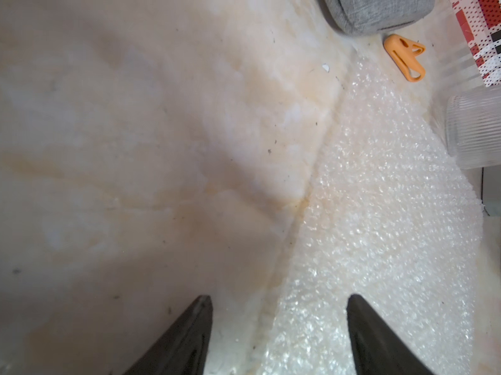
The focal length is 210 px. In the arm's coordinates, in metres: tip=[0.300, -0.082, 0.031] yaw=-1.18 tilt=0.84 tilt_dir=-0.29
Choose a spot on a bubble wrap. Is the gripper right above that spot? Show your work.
Bubble wrap: pixel (391, 230)
Going straight down, the gripper lands at: (255, 294)
Error right in the image ≈ 0.132 m
Error up in the image ≈ 0.027 m
Image right, in the arm's axes = (cos(yaw), sin(yaw)) = (cos(-1.18), sin(-1.18)) = (0.381, -0.925)
Image up, in the arm's axes = (-sin(yaw), cos(yaw)) = (0.925, 0.381)
Move = error right × image right + error up × image up = 0.132 × (0.381, -0.925) + 0.027 × (0.925, 0.381) = (0.075, -0.112) m
Target = tip + move = (0.300, -0.082) + (0.075, -0.112) = (0.375, -0.194) m
Distance to move = √(0.075² + (-0.112)²) = 0.135 m
Lined up (within 0.02 m)? 0.135 ≥ 0.02, so no
